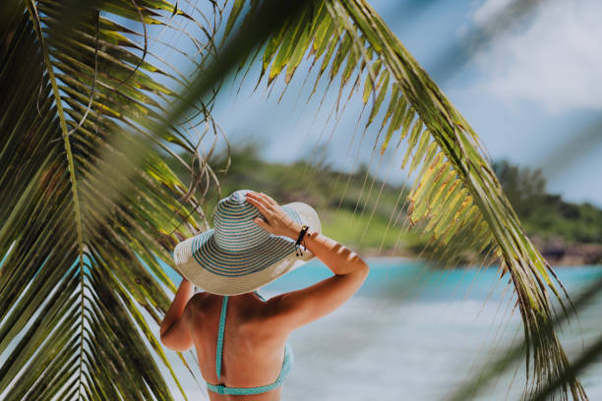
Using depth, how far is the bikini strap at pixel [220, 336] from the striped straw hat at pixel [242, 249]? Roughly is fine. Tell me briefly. Roughly 25 cm in a straight line.
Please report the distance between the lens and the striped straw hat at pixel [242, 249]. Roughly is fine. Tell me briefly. 234 cm.
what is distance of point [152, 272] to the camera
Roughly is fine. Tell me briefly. The camera is 271 cm from point [152, 272].
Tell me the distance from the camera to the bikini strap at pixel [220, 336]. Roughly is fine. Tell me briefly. Somewhere near 227 cm.
